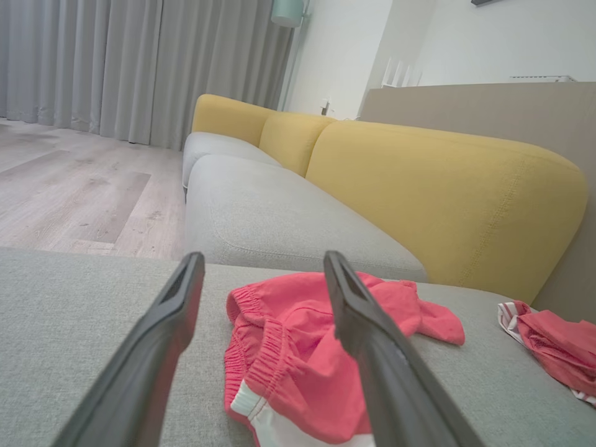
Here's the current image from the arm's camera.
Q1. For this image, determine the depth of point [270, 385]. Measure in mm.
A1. Approximately 171 mm.

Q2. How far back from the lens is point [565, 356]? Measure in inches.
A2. 14.5 in or so.

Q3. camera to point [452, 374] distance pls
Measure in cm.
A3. Point [452, 374] sits about 31.0 cm away.

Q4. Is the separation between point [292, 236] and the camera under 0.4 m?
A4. No

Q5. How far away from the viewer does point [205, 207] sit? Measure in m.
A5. Looks like 0.792 m.

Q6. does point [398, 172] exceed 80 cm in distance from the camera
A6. Yes

